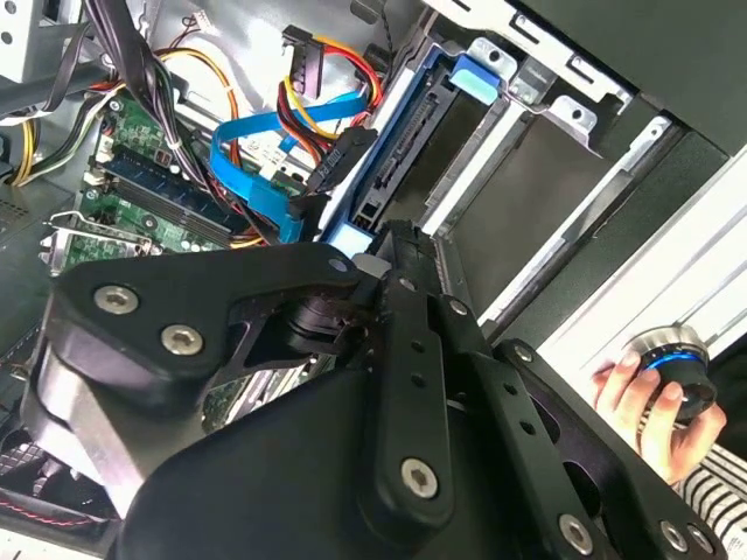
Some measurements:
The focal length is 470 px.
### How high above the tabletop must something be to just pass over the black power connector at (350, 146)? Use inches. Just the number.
7.7

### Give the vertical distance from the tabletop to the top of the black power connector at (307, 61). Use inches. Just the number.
5.5

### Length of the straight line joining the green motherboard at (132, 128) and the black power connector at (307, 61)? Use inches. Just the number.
7.8

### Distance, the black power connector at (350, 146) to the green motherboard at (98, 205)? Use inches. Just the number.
11.1

